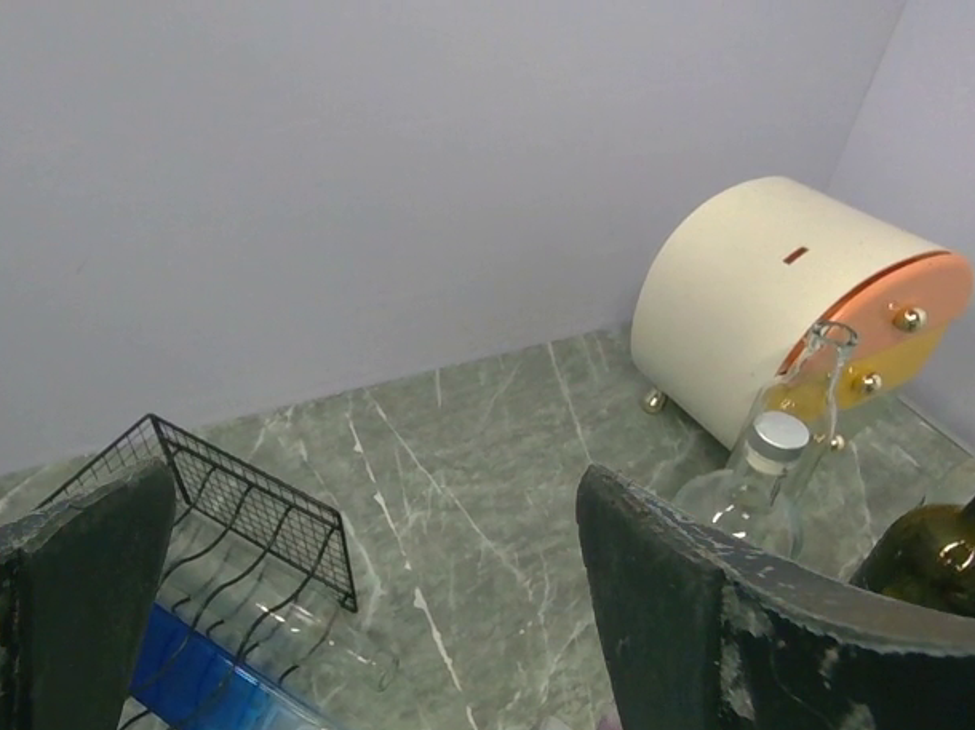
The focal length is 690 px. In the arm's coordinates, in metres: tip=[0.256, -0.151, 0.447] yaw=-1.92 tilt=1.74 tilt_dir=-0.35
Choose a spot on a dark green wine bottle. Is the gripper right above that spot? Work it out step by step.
Dark green wine bottle: pixel (948, 563)
Where the gripper would land: below the image
Gap right in the image ≈ 0.327 m
Gap up in the image ≈ 0.136 m
Image right, in the arm's axes = (cos(yaw), sin(yaw)) = (cos(-1.92), sin(-1.92)) = (-0.342, -0.940)
Image up, in the arm's axes = (-sin(yaw), cos(yaw)) = (0.940, -0.342)
Move = gap right * image right + gap up * image up = 0.327 * (-0.342, -0.940) + 0.136 * (0.940, -0.342) = (0.016, -0.354) m
Target = tip + move = (0.256, -0.151) + (0.016, -0.354) = (0.272, -0.505) m
Distance to move = sqrt(0.016^2 + (-0.354)^2) = 0.354 m
Lined up (within 0.02 m)? 0.354 >= 0.02, so no
